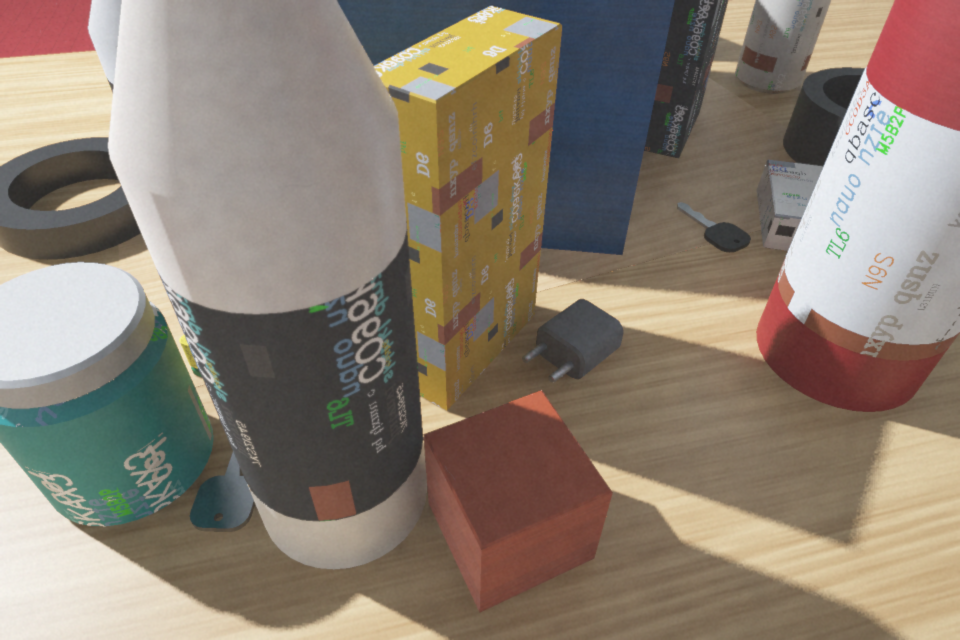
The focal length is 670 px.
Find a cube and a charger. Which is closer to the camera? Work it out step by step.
Cube: at (514, 497), depth ≈ 24.8 cm
Charger: at (577, 339), depth ≈ 35.2 cm
Depths: 24.8 < 35.2
Closer to the camera: cube
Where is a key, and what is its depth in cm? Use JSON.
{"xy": [718, 232], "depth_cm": 45.5}
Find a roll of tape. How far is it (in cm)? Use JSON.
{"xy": [66, 225], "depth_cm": 41.7}
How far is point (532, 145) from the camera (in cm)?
30.3
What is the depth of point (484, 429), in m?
0.270
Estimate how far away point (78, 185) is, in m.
0.493
